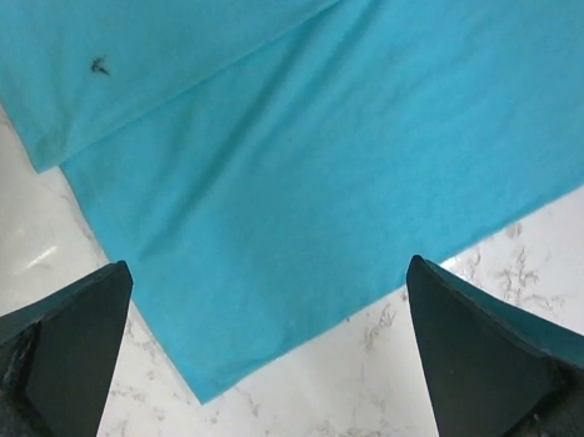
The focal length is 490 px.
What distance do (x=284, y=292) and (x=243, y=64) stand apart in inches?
6.30

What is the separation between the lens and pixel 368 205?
1.142 feet

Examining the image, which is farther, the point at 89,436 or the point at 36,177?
the point at 36,177

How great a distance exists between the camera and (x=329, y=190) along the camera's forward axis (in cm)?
34.2

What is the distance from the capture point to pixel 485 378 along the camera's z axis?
0.320 ft

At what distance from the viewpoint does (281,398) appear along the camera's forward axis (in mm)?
370

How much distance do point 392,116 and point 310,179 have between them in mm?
70

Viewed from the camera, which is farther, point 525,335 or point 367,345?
point 367,345

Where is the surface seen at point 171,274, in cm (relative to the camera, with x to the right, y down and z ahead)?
(-8.3, 3.9, 33.8)

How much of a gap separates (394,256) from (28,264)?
256 millimetres

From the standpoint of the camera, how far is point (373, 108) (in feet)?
1.095

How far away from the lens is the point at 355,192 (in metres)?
0.345

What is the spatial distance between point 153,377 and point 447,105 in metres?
0.285

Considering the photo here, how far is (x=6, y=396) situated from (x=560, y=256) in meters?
0.390

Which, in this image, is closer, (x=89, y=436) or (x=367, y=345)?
(x=89, y=436)

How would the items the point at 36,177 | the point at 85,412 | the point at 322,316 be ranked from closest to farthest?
the point at 85,412 < the point at 36,177 < the point at 322,316

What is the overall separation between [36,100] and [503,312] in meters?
0.303

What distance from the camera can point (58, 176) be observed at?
31.7 cm

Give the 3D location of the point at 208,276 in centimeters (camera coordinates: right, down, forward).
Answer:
(-5.9, 4.1, 34.2)

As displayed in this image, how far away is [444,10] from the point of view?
1.074ft

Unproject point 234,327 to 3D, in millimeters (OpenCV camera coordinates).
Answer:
(-41, 79, 353)

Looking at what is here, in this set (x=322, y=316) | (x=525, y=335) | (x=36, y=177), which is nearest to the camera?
(x=525, y=335)

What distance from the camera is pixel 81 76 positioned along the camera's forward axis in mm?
304
